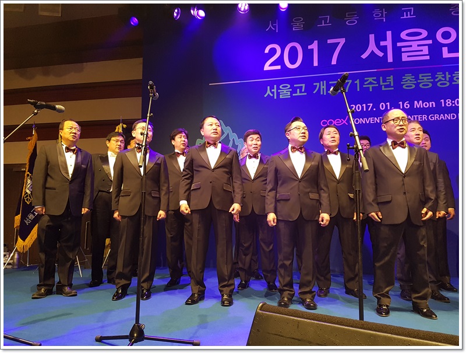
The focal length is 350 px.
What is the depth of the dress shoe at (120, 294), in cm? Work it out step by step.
Edges: (123, 287), (115, 301)
True size across the line of sight ≈ 15.7 cm
Size in the image = √((123 − 115)² + (301 − 287)²) = 16 px
Distance = focal length × true size / size in the image = 350 × 15.7 / 16 = 343.4 cm
